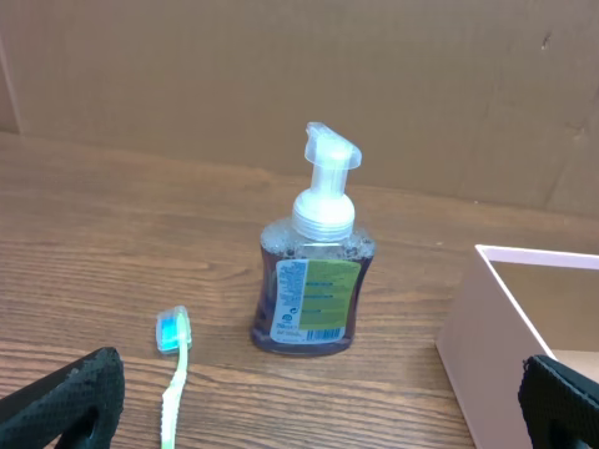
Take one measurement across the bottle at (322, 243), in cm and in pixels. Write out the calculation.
Real size ≈ 7.6 cm
Edges: (263, 229), (373, 256)
Apparent size = sqrt((373 - 263)^2 + (256 - 229)^2) = 113 px
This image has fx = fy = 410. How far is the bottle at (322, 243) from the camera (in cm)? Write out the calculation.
Depth = focal length * real size / apparent size = 410 * 7.6 / 113 = 27.6 cm
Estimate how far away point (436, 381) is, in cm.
31.5
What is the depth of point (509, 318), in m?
0.24
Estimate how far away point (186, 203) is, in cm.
49.5
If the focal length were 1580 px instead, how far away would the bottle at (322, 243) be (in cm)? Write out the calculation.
Depth = focal length * real size / apparent size = 1580 * 7.6 / 113 = 106.3 cm
